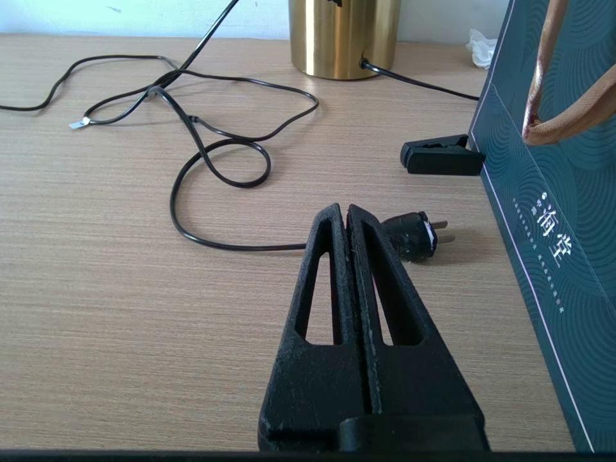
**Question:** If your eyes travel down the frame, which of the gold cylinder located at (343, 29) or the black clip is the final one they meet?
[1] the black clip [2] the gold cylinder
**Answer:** 1

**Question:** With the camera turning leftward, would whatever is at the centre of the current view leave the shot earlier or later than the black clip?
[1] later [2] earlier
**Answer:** 1

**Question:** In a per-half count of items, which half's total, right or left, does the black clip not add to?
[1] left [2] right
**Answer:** 1

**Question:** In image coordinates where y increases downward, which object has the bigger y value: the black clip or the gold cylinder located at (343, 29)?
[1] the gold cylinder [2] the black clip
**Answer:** 2

